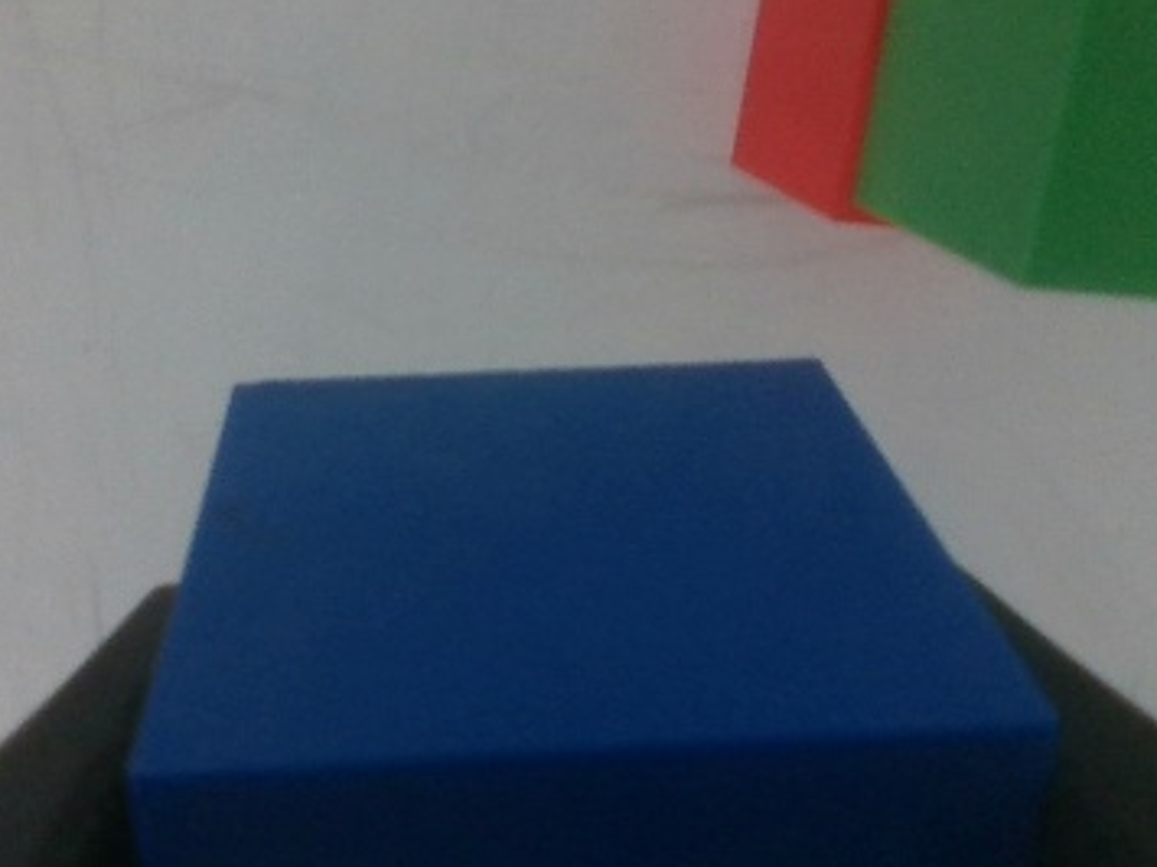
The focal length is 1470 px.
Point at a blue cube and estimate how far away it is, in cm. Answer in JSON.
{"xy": [585, 653], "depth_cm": 9.5}
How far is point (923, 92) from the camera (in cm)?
18.9
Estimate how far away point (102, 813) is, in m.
0.087
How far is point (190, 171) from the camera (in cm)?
24.5
